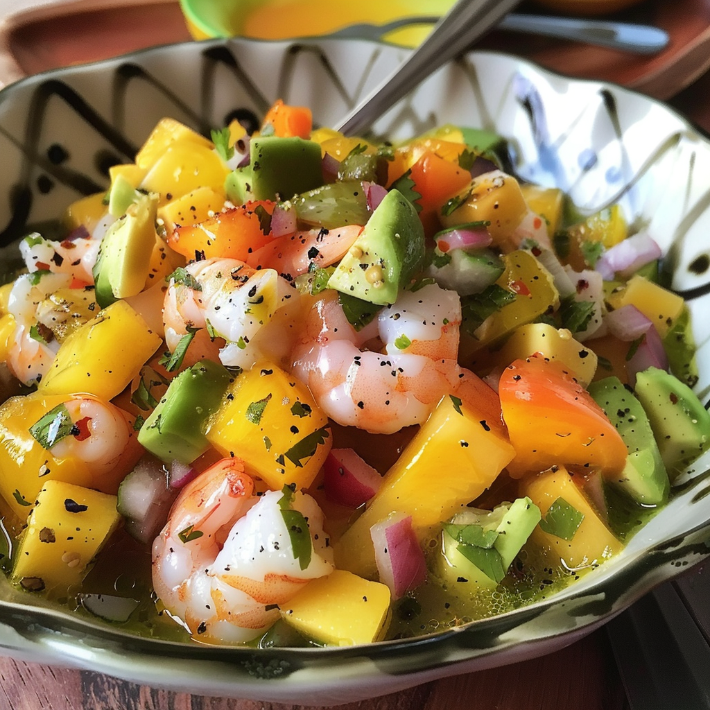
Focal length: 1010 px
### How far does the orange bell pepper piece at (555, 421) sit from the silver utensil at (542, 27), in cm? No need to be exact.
26 centimetres or so.

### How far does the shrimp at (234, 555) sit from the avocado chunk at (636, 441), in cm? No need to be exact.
11 centimetres or so.

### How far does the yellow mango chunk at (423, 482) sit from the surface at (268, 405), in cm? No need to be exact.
4 centimetres or so.

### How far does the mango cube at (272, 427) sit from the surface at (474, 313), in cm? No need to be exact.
7 centimetres or so.

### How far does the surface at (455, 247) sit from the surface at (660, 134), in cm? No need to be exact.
10 centimetres or so.

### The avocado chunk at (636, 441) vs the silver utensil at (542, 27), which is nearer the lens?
The avocado chunk is nearer.

